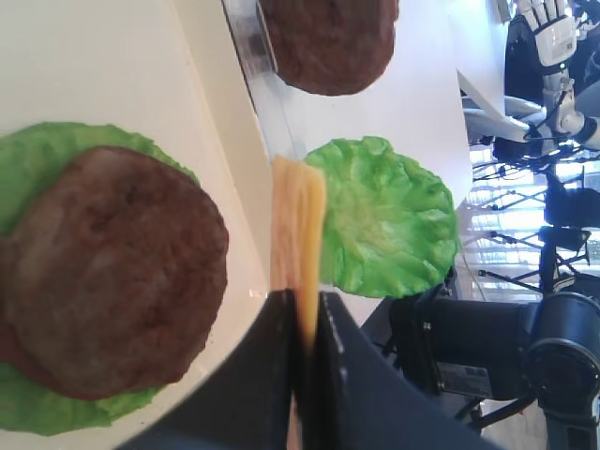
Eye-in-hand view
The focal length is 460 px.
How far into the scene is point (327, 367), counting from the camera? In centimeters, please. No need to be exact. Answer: 9cm
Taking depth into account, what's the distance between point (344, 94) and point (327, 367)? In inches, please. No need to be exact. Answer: 9in
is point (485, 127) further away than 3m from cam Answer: No
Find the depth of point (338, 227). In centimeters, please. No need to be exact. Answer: 32cm
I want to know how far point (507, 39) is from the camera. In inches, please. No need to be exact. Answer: 49in
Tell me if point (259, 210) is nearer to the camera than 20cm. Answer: No
